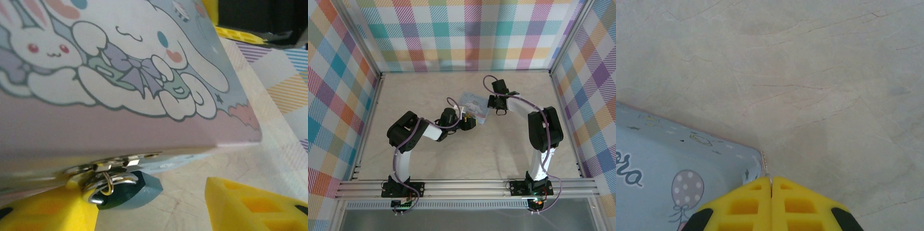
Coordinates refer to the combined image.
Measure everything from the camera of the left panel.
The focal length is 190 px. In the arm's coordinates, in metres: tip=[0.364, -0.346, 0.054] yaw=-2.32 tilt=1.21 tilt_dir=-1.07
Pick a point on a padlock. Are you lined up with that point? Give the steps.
Padlock: pixel (132, 193)
Spot straight below the gripper: (152, 187)
Offset right in the picture ≈ -0.012 m
Offset up in the picture ≈ -0.005 m
Picture right, in the arm's axes = (cos(yaw), sin(yaw)) = (cos(-2.32), sin(-2.32)) = (-0.681, -0.732)
Picture up, in the arm's axes = (-sin(yaw), cos(yaw)) = (0.732, -0.681)
Move = offset right * picture right + offset up * picture up = -0.012 * (-0.681, -0.732) + (-0.005) * (0.732, -0.681) = (0.005, 0.012) m
Target = tip + move = (0.364, -0.346) + (0.005, 0.012) = (0.369, -0.334) m
Distance to move = sqrt(0.005^2 + 0.012^2) = 0.013 m
Lined up (within 0.02 m)? 0.013 < 0.02, so yes
